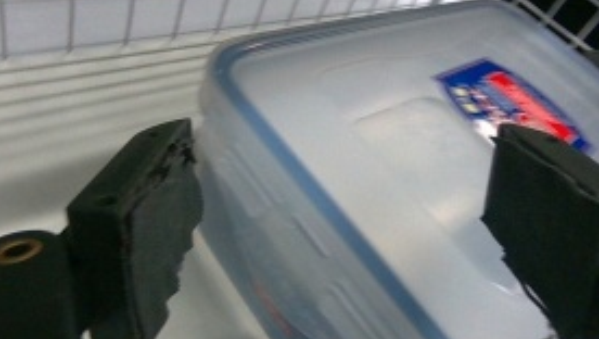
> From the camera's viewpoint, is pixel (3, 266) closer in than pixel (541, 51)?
yes
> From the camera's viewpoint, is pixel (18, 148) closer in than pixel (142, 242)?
no
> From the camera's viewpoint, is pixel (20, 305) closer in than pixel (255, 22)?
yes
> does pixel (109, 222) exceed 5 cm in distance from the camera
yes
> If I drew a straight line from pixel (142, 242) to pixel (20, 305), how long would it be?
about 2.2 cm
